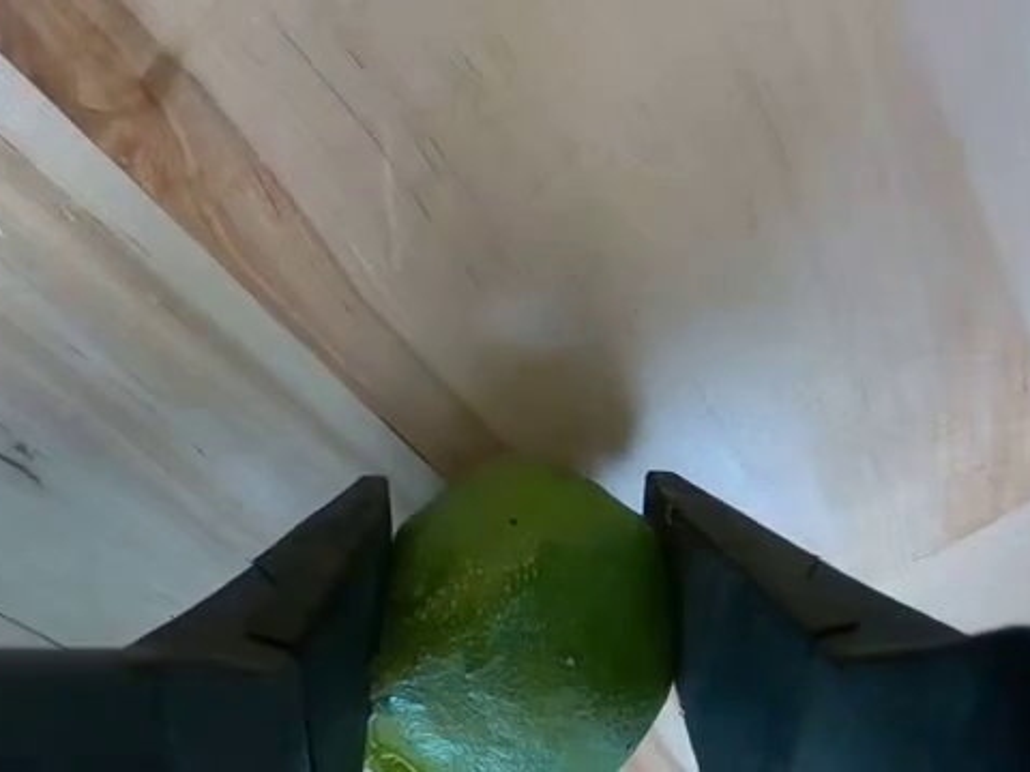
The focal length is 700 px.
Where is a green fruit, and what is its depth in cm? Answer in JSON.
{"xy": [522, 667], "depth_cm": 8.5}
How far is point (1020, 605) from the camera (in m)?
0.14
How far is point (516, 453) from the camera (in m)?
0.12
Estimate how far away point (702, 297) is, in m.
0.10
